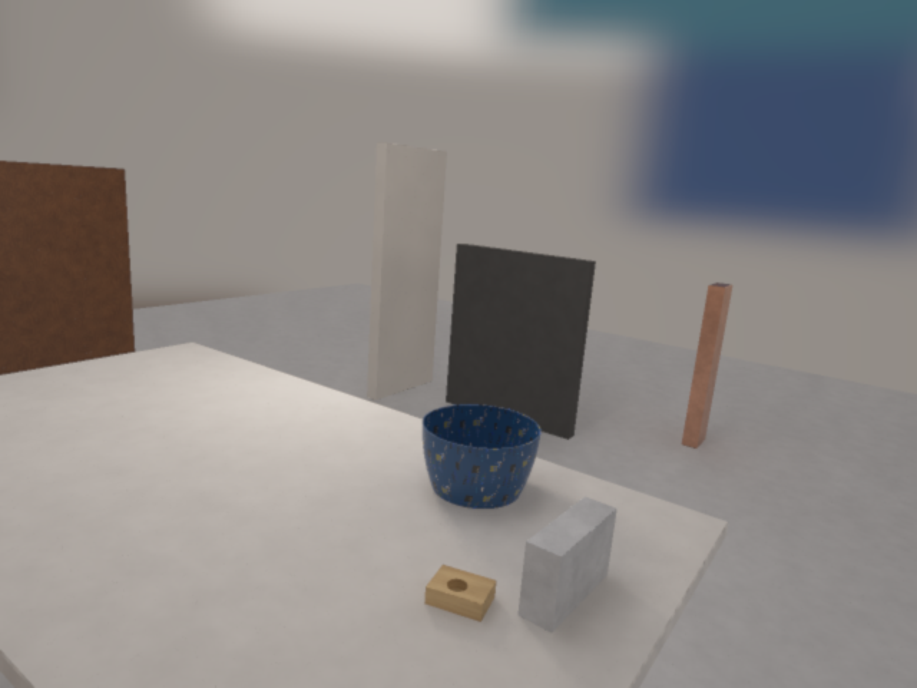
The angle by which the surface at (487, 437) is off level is 78 degrees.
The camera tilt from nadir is 76 degrees.
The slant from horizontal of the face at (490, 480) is 78 degrees.
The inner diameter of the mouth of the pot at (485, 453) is 204 mm.
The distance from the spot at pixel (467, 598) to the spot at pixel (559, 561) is 129 mm.
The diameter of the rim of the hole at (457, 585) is 28 mm.
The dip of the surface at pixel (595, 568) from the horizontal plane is 90 degrees.
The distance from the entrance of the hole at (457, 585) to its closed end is 14 mm.
